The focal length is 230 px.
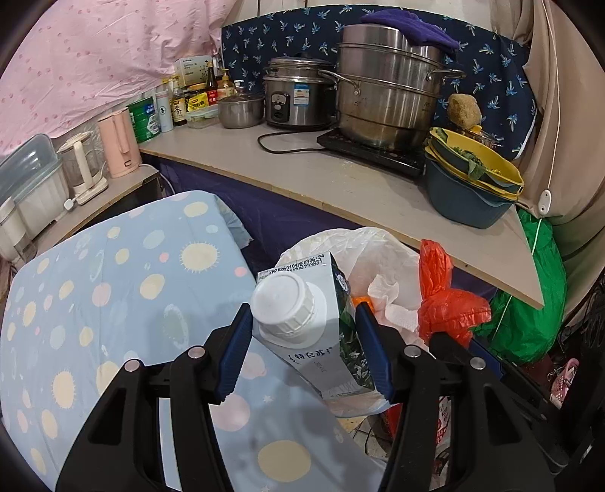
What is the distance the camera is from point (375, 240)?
36.7 cm

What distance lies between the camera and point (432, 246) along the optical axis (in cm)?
15.2

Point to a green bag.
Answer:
(529, 310)

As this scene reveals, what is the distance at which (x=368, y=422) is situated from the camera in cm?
71.1

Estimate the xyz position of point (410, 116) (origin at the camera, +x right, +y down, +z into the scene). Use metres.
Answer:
(0.250, -0.301, 0.440)

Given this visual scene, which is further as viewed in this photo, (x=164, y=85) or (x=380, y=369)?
(x=164, y=85)

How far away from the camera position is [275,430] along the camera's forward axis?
0.19m

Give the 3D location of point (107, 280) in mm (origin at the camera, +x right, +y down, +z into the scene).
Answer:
(-335, 60, 290)

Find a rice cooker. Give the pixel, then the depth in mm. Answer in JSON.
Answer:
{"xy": [299, 98], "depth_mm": 630}

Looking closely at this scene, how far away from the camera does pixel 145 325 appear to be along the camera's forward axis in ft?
0.83

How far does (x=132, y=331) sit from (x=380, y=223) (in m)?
0.42

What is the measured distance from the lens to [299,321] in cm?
9.5

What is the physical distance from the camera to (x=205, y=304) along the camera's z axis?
29.3 centimetres

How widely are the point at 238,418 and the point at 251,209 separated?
21.74 inches

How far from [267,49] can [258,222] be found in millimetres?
850

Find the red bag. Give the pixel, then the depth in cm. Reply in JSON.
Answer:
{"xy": [446, 307], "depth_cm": 12.9}

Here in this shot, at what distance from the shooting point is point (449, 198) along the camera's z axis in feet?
1.24

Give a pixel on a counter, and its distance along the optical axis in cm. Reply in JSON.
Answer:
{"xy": [340, 178], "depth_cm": 48.6}

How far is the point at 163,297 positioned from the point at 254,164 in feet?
1.20

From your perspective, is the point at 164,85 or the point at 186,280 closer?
the point at 186,280

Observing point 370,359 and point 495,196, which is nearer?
point 370,359
